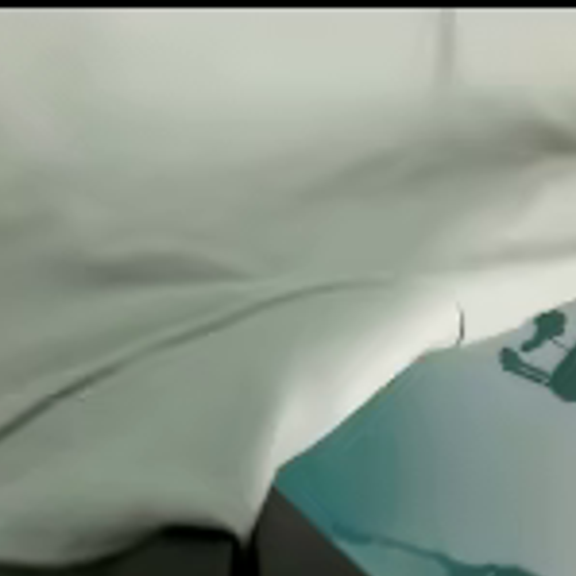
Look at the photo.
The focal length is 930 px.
### If I'm looking through this camera, how far away is pixel (400, 407)? A rough figure will do. Answer in a sentence.
The distance from the camera to pixel (400, 407) is 463 millimeters.

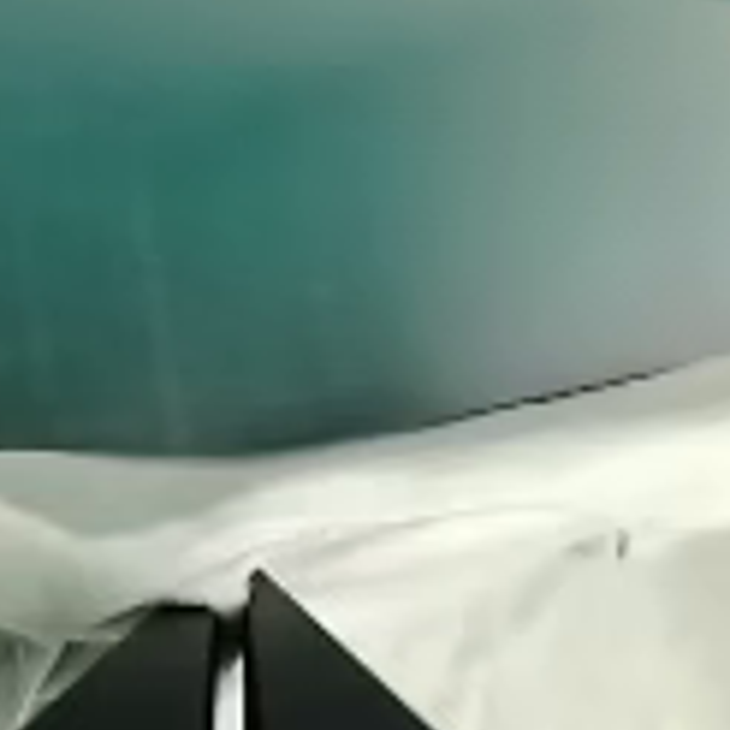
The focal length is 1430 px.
### If I'm looking through this camera, how far away is pixel (620, 127)? A rough figure will do. Answer in a sentence.
The distance from the camera to pixel (620, 127) is 609 millimeters.

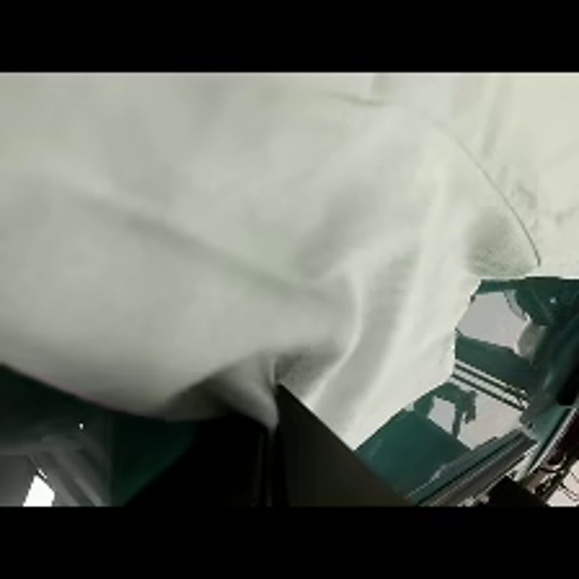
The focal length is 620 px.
### If I'm looking through this camera, how far away is pixel (471, 484)? A rough figure will do. Answer in a sentence.
The distance from the camera to pixel (471, 484) is 556 millimeters.

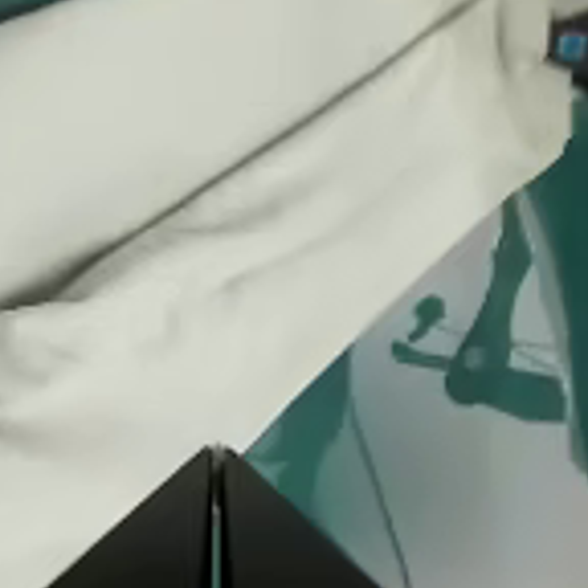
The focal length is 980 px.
### If I'm looking through this camera, how far away is pixel (504, 565)? A rough figure will do. Answer in a sentence.
The distance from the camera to pixel (504, 565) is 643 millimeters.

